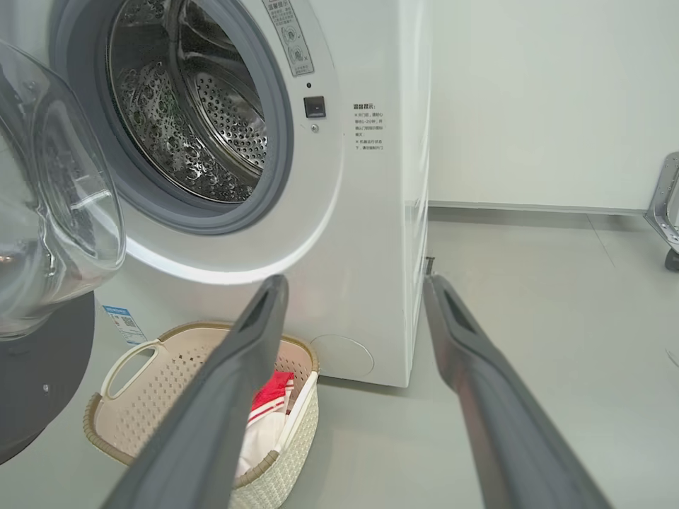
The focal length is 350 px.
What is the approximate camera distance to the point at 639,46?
0.71 meters

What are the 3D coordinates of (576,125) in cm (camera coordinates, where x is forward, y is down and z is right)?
(81.9, -30.2, 55.5)

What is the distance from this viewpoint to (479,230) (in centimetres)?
100.9

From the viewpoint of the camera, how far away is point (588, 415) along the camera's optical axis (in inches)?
19.41

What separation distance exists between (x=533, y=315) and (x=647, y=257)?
0.38 metres

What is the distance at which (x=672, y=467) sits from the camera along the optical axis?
1.353ft

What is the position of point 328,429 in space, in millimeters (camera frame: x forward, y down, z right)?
(524, 275, -18)

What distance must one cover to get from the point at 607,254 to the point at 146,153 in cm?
101.4

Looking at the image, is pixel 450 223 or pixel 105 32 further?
pixel 450 223

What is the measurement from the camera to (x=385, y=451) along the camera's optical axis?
0.48 m

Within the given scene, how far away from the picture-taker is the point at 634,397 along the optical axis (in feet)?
1.66

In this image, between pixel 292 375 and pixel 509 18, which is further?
pixel 509 18

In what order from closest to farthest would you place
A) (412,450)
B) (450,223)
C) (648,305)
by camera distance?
(412,450), (648,305), (450,223)

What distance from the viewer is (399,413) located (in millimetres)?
535

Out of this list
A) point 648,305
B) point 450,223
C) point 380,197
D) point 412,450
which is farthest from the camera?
point 450,223

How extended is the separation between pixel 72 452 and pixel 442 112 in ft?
3.39

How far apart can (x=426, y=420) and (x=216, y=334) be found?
357 mm

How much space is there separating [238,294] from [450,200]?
709 mm

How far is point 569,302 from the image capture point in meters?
0.71

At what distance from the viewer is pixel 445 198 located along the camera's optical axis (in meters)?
1.00

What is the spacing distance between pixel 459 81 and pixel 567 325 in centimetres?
60.5

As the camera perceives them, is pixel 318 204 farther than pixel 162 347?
No

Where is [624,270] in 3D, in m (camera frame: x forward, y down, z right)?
(0.777, 0.036, 0.655)
